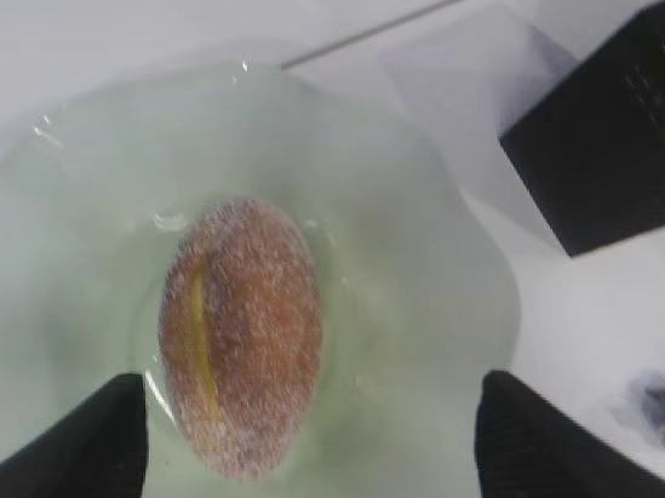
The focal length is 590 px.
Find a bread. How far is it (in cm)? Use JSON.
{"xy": [240, 308], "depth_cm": 20.8}
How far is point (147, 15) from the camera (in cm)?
29.8
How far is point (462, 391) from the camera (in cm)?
27.5
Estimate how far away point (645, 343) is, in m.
0.286
